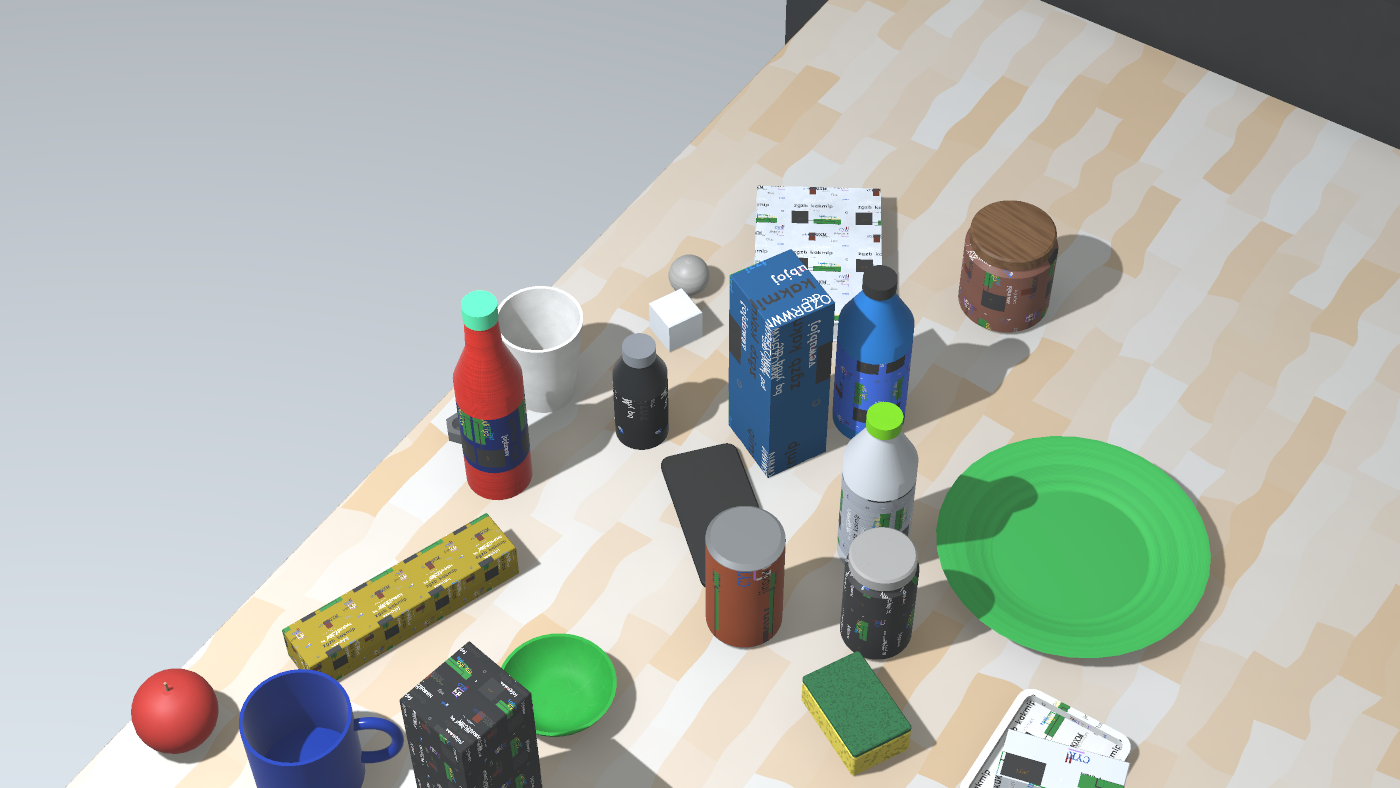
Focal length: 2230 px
Report the depth value at the bottle near (872, 351). Use meters. -> 1.94 m
From where this photo was taken, how far away is the mug near (306, 730)? Use meters. -> 1.84 m
What's the depth to the box near (403, 600)? Use meters. -> 1.88 m
Find the depth of the surface at (476, 333). Use meters. -> 1.85 m
Tell me the distance from the viewpoint to the surface at (1047, 447). Use meters. -> 2.01 m
Please tell me the depth of the surface at (587, 567) as seen from the camera. Use meters. -> 1.95 m
Could you estimate how far the surface at (37, 672) is from the camera? Use meters. -> 2.86 m
Which is the more faraway one, the surface at (1226, 135) or the surface at (857, 541)? -> the surface at (1226, 135)
